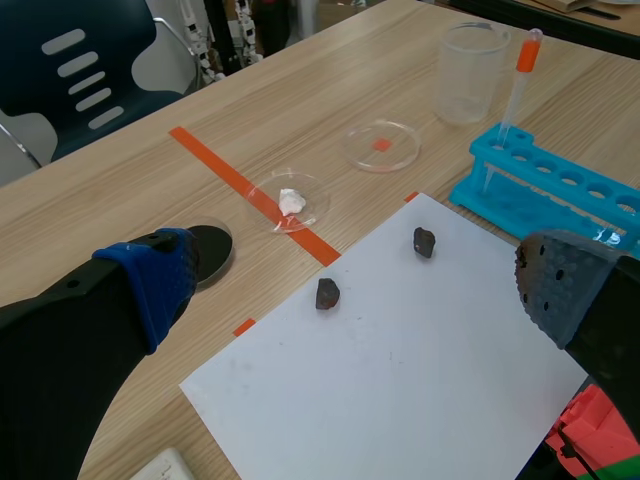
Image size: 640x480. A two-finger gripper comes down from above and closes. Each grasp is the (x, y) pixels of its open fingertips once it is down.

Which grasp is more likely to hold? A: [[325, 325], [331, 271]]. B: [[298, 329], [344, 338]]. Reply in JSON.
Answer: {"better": "A", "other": "misses"}

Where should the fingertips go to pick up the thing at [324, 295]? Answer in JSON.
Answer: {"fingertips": [[306, 295], [350, 300]]}

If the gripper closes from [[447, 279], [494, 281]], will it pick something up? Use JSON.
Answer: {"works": false, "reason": "misses"}

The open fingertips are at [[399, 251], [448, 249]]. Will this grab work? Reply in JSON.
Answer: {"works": true}

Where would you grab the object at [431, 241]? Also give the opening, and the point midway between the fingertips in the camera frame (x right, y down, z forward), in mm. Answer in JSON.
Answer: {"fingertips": [[402, 246], [445, 249]], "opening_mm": 39, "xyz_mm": [93, 1, 368]}

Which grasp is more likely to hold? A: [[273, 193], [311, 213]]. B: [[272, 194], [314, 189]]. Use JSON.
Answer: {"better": "A", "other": "slips"}

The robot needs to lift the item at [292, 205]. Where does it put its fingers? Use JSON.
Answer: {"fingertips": [[271, 206], [314, 204]]}

